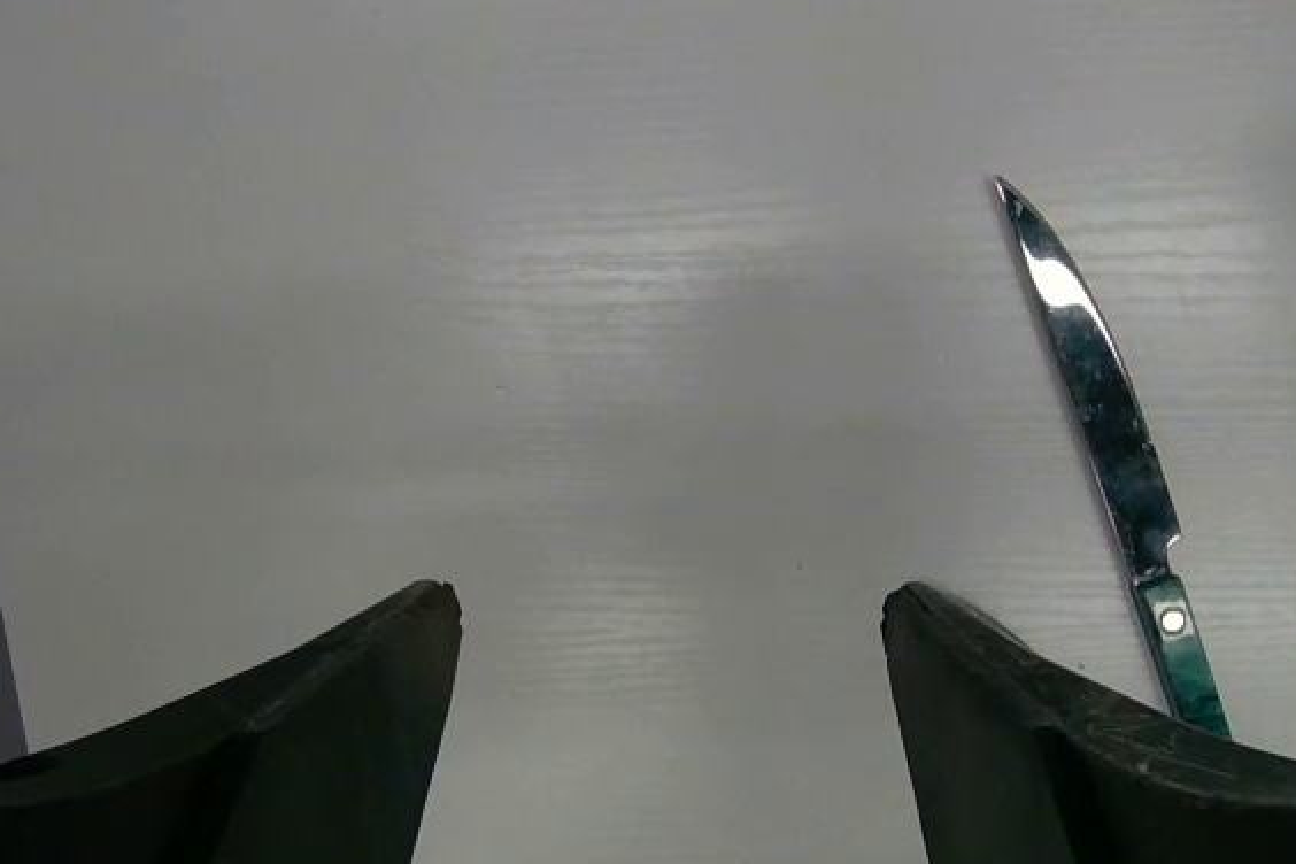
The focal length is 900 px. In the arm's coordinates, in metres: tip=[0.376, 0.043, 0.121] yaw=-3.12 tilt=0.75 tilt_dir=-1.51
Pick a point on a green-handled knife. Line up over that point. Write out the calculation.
Green-handled knife: pixel (1106, 421)
Going straight down, the gripper lands at: (698, 494)
Gap right in the image: about 0.113 m
Gap up in the image: about 0.021 m
Image right, in the arm's axes = (cos(yaw), sin(yaw)) = (cos(-3.12), sin(-3.12)) = (-1.000, -0.022)
Image up, in the arm's axes = (-sin(yaw), cos(yaw)) = (0.022, -1.000)
Move = gap right * image right + gap up * image up = 0.113 * (-1.000, -0.022) + 0.021 * (0.022, -1.000) = (-0.113, -0.023) m
Target = tip + move = (0.376, 0.043) + (-0.113, -0.023) = (0.263, 0.020) m
Distance to move = sqrt((-0.113)^2 + (-0.023)^2) = 0.115 m
Lined up already (within 0.02 m)? 0.115 >= 0.02, so no
